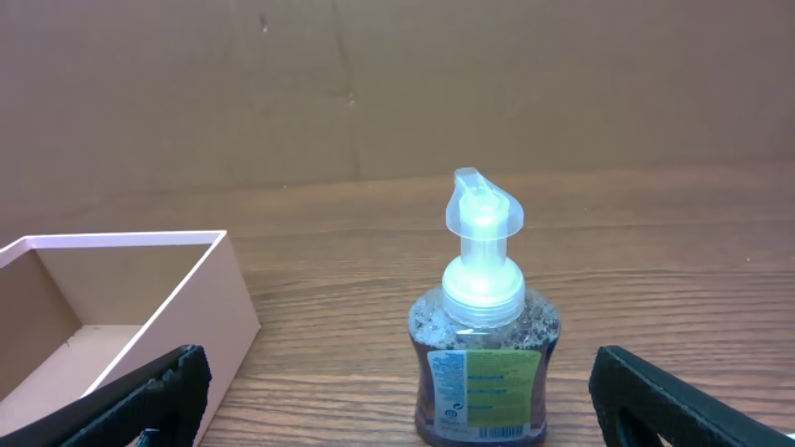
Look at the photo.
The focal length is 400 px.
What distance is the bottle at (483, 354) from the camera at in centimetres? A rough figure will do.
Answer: 20
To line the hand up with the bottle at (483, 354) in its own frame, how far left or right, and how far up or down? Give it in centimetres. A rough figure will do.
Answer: right 4, down 7
